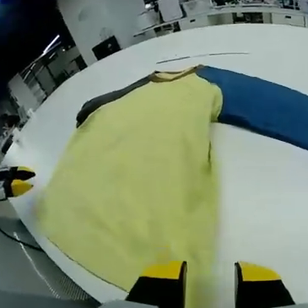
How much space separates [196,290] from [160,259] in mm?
46

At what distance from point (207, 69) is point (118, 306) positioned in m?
0.418

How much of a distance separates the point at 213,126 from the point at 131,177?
13.0cm

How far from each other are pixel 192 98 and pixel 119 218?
0.718 feet

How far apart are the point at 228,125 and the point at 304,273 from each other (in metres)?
0.198

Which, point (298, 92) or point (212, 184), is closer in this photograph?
point (212, 184)

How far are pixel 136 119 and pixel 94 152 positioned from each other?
9.9 centimetres

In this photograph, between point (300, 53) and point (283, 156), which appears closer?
point (283, 156)

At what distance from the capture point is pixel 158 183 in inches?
8.11

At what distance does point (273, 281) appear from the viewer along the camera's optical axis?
57mm

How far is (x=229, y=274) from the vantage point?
111 millimetres

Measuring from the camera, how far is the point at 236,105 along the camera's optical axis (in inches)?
9.21

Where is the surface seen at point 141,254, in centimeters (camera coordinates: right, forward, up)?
(-1.7, 15.8, -9.8)

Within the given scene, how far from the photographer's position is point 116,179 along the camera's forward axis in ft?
0.803

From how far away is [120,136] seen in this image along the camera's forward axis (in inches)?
12.17

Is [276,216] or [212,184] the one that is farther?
[212,184]

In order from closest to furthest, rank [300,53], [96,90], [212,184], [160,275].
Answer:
[160,275], [212,184], [300,53], [96,90]

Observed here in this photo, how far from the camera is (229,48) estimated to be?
1.443 ft

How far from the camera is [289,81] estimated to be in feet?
0.781

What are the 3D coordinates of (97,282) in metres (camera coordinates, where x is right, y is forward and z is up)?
(-0.076, 0.158, -0.137)

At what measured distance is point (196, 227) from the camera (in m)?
0.151

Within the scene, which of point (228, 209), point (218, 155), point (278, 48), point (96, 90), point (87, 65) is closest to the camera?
point (228, 209)

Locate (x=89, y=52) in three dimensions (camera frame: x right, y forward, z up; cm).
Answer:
(-130.6, 272.0, 182.4)
